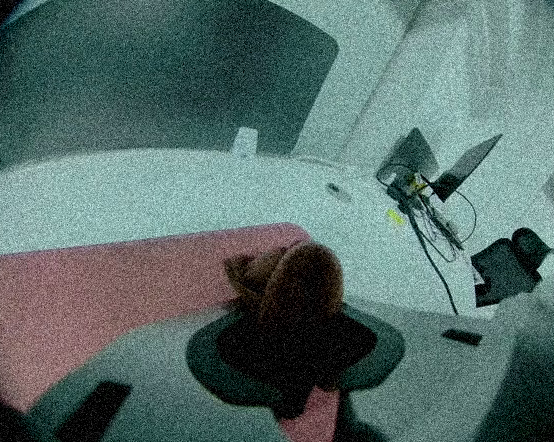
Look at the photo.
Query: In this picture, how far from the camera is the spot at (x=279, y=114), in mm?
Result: Roughly 236 mm.
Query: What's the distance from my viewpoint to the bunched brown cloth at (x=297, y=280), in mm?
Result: That's 69 mm.
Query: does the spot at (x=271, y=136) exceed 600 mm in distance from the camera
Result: Nope
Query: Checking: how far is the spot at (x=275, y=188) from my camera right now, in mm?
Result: 242 mm or so.
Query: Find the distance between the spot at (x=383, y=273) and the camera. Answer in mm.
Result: Its depth is about 188 mm.
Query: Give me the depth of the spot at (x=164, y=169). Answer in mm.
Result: Depth: 190 mm.
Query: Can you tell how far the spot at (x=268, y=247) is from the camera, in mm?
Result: About 159 mm from the camera.
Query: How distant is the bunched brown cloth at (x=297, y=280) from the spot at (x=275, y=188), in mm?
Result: 192 mm
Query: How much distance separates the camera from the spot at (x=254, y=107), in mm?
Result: I'd estimate 213 mm.
